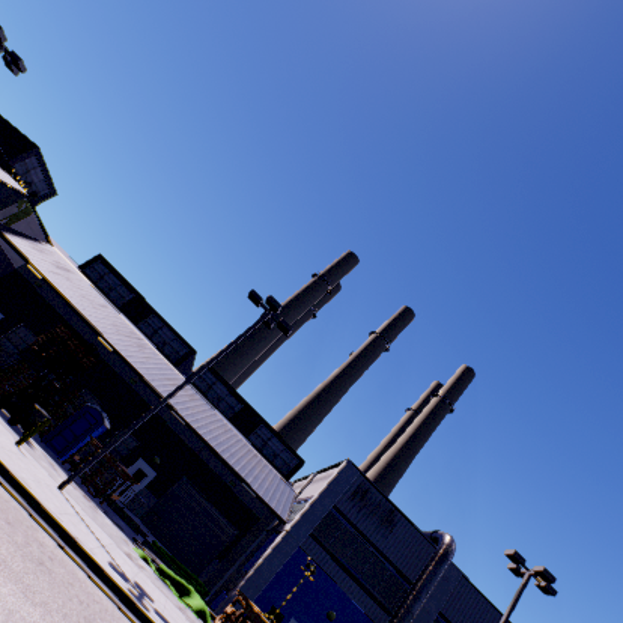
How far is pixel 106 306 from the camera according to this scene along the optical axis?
33.9 meters

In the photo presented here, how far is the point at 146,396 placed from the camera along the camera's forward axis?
3333 cm

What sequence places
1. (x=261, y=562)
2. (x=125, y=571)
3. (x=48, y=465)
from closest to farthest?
(x=125, y=571) < (x=48, y=465) < (x=261, y=562)

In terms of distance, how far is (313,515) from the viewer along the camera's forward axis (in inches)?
1001

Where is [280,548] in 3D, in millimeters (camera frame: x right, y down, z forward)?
(-1443, 12118, 24464)

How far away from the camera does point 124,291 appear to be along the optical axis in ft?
129

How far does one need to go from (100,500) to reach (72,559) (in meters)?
16.0

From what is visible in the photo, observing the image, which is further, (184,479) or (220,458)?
(184,479)

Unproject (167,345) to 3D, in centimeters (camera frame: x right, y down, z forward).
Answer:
(-1076, 270, 3822)

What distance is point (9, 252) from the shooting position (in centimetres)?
3319

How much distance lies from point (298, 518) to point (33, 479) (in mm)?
14291

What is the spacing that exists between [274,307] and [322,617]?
1608 centimetres

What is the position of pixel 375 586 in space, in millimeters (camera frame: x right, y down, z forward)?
(3499, 14641, 24958)

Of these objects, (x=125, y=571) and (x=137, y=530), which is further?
(x=137, y=530)

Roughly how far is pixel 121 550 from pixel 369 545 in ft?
42.7

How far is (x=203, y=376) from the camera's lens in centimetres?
3783

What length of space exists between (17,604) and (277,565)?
19091 millimetres

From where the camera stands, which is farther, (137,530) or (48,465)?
(137,530)

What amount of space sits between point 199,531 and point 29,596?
2514 centimetres

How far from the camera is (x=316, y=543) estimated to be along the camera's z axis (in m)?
25.1

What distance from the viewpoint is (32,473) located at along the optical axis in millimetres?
15119

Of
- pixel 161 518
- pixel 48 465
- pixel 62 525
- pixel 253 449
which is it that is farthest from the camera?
pixel 253 449

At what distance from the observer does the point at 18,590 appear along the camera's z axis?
7.74 meters
